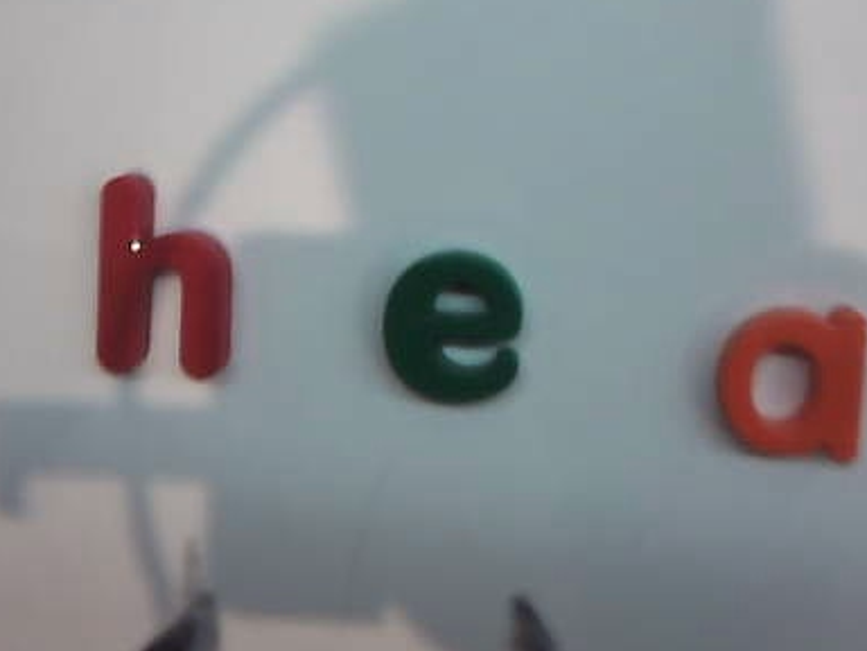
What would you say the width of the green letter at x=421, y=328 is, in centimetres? My estimate is 2.1 centimetres.
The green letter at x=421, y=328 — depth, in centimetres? Looks like 15.9 centimetres.
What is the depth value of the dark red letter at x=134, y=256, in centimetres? Maybe 16.3 centimetres.
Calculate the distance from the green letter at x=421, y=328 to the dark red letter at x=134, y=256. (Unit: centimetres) That's roughly 4.7 centimetres.
